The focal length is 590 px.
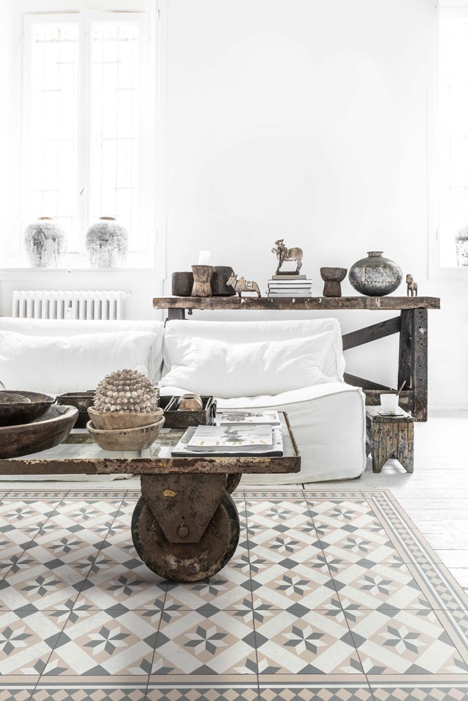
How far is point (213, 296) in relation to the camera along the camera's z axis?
3869 millimetres

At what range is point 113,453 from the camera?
1549 millimetres

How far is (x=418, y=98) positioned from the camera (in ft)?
14.0

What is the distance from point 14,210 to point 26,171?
306 millimetres

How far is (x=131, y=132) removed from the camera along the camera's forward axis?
441 cm

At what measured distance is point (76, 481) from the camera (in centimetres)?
264

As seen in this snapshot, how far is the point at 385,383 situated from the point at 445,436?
845mm

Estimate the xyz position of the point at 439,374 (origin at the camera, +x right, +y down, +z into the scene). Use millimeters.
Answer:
(1498, 176, 4309)

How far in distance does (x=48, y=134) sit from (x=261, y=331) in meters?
2.51

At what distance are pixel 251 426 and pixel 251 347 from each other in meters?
1.34

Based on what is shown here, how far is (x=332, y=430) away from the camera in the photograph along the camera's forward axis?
8.59 feet

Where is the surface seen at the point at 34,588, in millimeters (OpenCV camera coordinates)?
(-566, 674, 1672)

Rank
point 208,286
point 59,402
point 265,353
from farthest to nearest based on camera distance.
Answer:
point 208,286 > point 265,353 > point 59,402

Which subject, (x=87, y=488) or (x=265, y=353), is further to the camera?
(x=265, y=353)

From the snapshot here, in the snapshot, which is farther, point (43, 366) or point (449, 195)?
point (449, 195)

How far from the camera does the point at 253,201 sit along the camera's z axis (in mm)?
4289

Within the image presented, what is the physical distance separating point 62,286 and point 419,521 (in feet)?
10.2

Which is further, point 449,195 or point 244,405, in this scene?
point 449,195

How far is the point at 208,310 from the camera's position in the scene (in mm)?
4328

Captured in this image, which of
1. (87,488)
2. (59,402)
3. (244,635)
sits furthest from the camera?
(87,488)

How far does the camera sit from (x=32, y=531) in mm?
2088

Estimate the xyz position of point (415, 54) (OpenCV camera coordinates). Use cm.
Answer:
(130, -213, 424)

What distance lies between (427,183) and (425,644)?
356 centimetres
